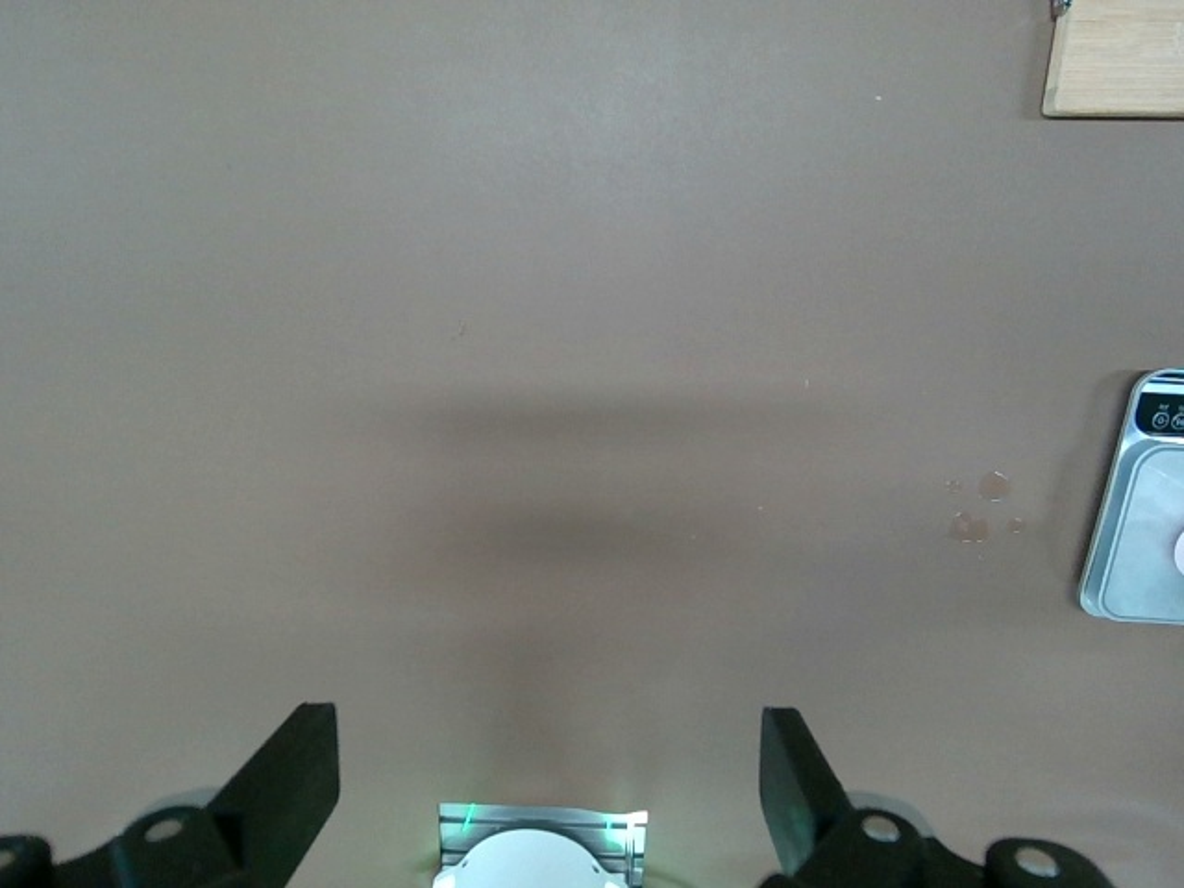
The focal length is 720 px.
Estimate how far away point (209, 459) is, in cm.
57.6
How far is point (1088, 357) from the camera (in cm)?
53.5
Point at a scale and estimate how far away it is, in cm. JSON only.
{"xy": [1133, 578], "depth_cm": 55.1}
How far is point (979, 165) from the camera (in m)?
0.499
